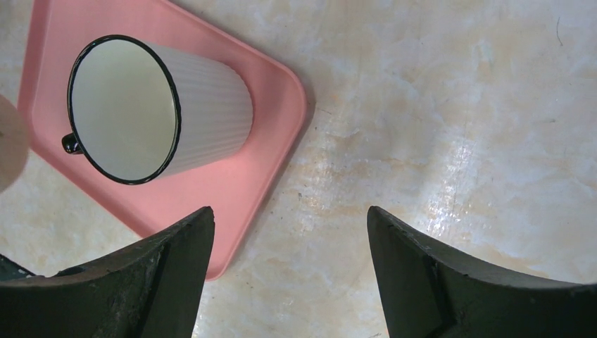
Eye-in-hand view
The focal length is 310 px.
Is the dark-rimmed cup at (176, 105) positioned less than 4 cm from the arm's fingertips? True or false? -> False.
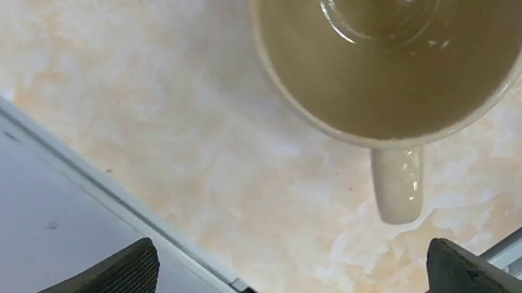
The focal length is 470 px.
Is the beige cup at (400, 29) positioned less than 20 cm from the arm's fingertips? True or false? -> True.
